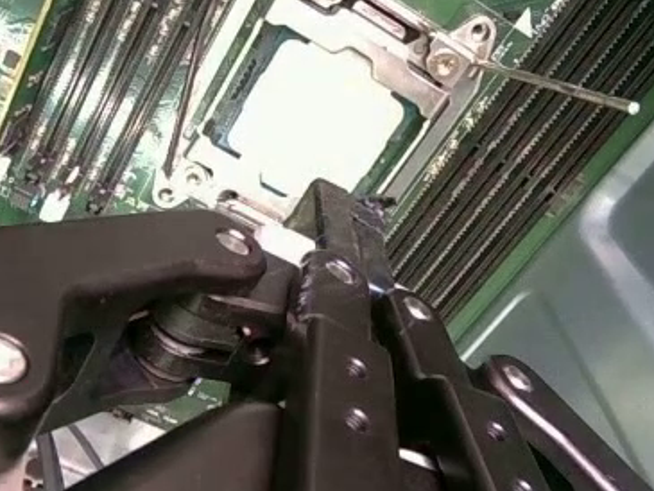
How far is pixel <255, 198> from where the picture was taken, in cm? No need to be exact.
The z-distance from the camera to pixel <255, 198> is 23cm.
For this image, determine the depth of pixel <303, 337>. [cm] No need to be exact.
Relative to the camera, pixel <303, 337> sits at a depth of 10cm.
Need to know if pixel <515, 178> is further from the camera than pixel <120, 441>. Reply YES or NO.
NO
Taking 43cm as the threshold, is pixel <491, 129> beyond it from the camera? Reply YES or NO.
NO
